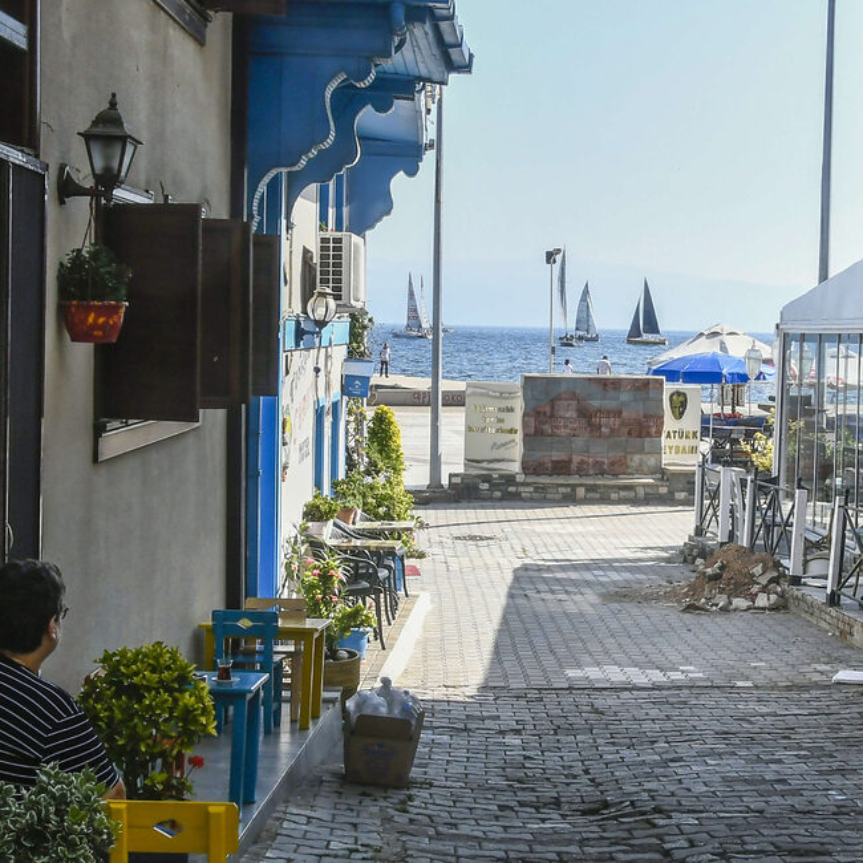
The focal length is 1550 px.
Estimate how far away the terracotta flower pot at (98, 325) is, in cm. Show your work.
Opposite edges: (63, 322), (123, 323)
True size ≈ 25.7 cm
Size in pixels = √((123 − 63)² + (323 − 322)²) = 60 px
Distance from the camera = focal length × true size / size in pixels = 1550 × 25.7 / 60 = 663.9 cm
